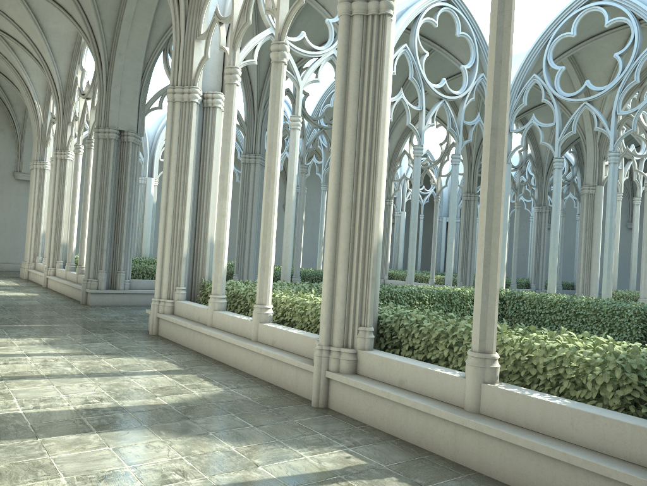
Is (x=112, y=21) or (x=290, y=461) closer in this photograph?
(x=290, y=461)

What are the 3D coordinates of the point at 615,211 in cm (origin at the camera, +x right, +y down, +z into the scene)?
(622, -68, 1195)

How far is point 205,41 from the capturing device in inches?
370

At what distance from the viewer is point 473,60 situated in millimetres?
13578

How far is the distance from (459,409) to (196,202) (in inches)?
250

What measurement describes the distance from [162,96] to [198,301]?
22.2 feet

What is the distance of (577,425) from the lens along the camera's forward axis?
3.56 meters

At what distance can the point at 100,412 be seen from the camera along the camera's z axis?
15.7 feet

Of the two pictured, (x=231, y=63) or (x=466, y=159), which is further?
(x=466, y=159)

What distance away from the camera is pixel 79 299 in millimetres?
13364

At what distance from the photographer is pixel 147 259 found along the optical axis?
21.4m

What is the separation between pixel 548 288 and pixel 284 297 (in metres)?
8.14

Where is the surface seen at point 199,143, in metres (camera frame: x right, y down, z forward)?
(-2.08, -1.67, 9.42)

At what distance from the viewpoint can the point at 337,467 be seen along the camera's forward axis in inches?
153

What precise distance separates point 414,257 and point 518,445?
8918 millimetres

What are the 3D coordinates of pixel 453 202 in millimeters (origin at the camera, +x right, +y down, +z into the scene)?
(3109, -971, 13350)

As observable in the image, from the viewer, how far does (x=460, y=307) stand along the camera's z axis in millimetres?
12006

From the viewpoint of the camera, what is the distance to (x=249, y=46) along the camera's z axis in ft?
32.7

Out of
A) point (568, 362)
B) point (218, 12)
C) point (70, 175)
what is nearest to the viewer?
point (568, 362)

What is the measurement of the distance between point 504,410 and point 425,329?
1331mm

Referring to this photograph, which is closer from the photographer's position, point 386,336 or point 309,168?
point 386,336

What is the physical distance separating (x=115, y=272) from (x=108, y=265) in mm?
214

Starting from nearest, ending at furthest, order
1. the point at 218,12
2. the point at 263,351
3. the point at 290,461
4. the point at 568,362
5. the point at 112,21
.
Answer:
1. the point at 290,461
2. the point at 568,362
3. the point at 263,351
4. the point at 218,12
5. the point at 112,21
